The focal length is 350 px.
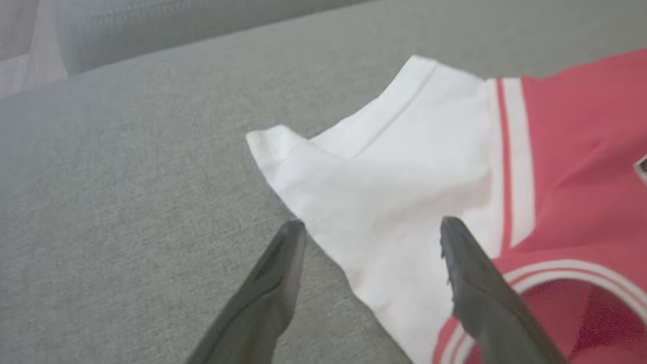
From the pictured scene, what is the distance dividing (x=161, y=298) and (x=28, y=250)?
0.241ft

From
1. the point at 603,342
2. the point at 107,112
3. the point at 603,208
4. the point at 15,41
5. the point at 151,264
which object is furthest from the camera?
the point at 15,41

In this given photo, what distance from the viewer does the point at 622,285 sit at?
0.092 metres

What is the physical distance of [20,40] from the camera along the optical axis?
3.294ft

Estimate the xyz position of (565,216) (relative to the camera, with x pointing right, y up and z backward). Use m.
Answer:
(0.095, -0.013, -0.125)

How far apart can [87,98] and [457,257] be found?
252 millimetres

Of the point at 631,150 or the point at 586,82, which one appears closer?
the point at 631,150

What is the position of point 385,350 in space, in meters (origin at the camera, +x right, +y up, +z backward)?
(0.023, -0.063, -0.126)

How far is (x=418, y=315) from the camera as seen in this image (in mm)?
125

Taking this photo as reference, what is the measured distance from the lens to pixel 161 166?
191 millimetres

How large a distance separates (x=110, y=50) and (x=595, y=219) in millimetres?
451

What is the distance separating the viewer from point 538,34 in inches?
9.15

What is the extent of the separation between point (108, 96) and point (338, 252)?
18.9 centimetres

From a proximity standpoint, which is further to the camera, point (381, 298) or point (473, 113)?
point (473, 113)

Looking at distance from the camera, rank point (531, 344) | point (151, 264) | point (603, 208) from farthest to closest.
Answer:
point (151, 264), point (603, 208), point (531, 344)

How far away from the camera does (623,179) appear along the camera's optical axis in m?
0.137

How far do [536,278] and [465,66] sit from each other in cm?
16.0

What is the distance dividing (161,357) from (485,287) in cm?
12.2

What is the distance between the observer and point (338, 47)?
0.805 ft

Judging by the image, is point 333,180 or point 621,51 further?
point 621,51

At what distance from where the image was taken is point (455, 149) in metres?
0.168

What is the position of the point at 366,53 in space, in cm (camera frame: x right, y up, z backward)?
(2.9, 8.6, -23.7)

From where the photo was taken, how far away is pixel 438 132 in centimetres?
17.5
